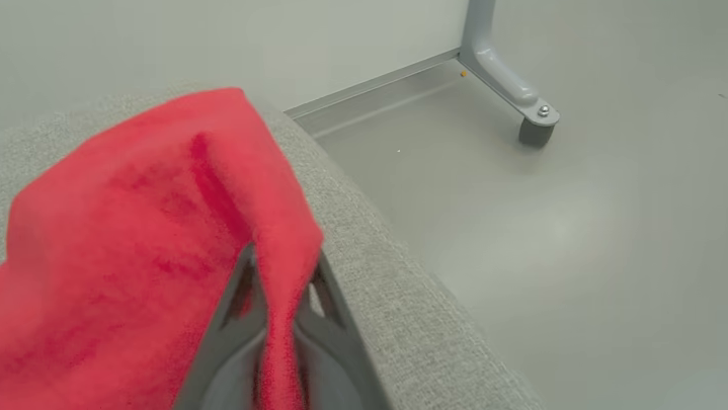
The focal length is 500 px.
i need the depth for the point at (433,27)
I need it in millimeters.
~817 millimeters
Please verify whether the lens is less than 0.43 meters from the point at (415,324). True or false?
True
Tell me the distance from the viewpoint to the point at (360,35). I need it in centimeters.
~74.7 centimeters
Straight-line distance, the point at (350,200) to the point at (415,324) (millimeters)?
~75 millimeters
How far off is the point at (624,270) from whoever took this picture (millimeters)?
~605 millimeters
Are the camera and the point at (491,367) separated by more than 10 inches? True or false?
False
